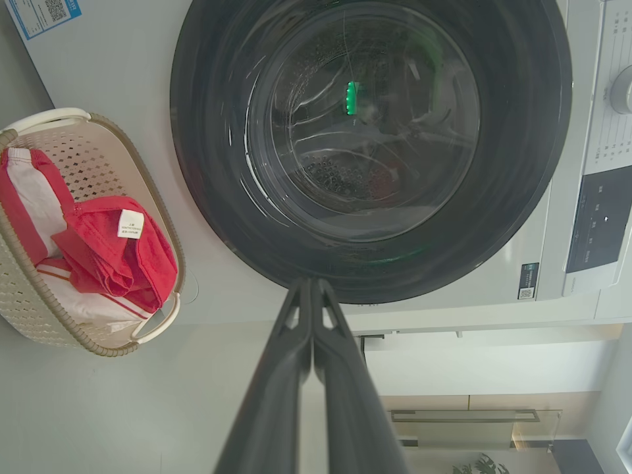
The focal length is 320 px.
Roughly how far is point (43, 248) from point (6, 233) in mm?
96

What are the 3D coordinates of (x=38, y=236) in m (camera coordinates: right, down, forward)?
(-0.345, -0.001, 0.382)

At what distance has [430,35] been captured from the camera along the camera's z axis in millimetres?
401

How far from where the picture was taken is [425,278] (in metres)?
0.47

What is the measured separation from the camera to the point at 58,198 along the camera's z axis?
381 mm

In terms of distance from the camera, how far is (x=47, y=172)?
1.223 ft

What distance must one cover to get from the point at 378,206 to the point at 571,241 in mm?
289

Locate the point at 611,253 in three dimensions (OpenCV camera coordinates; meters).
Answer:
(0.446, 0.024, 0.476)

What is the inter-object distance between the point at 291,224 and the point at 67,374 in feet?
1.40

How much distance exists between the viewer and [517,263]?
49.6 centimetres

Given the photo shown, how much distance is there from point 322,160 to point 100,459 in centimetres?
63.9

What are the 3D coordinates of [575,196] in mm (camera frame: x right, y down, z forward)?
(360, -56, 445)

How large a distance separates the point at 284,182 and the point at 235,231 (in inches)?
4.28

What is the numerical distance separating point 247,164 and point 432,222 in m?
0.28

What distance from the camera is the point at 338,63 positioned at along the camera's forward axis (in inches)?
18.13

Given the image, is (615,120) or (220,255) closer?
(615,120)

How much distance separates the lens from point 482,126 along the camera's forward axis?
16.05 inches

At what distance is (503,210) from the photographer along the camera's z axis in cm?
42.0

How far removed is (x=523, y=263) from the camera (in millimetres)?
495
